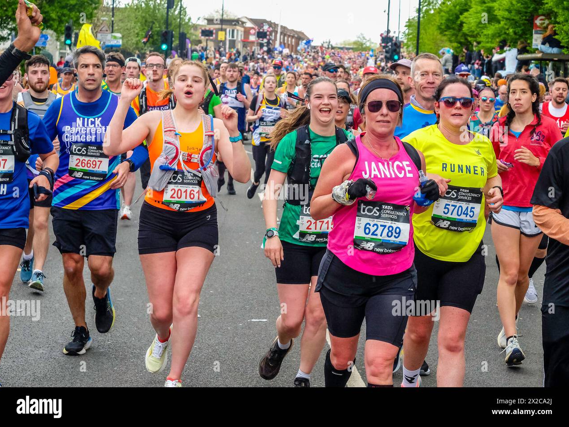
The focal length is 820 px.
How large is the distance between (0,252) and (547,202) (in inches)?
128

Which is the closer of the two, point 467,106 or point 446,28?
point 467,106

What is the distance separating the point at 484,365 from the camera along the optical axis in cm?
613

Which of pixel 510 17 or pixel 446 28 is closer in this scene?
pixel 510 17

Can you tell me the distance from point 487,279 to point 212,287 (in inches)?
123

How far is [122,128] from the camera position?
17.6ft

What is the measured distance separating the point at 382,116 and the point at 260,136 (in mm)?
9350

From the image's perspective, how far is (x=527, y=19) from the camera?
26.6 m

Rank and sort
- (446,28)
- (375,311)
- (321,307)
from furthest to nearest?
(446,28), (321,307), (375,311)

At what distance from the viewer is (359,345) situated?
663 cm

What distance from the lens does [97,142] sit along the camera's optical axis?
6.32 metres

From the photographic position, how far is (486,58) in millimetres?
33940

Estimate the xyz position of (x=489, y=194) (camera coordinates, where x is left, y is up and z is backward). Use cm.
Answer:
(-126, 12, -500)

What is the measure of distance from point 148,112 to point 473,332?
345cm

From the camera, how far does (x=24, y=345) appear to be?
6.28m

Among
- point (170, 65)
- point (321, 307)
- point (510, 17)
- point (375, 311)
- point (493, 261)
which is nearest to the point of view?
point (375, 311)

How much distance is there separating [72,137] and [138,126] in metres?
1.19

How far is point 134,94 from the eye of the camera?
540 centimetres

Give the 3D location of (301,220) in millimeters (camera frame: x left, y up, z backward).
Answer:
(-114, -49, -5461)

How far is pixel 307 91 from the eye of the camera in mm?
5734

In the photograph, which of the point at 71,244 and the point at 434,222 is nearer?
the point at 434,222

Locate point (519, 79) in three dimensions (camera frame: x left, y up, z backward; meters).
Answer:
(-1.93, 1.10, -6.68)

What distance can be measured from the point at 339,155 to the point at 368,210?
0.35 m
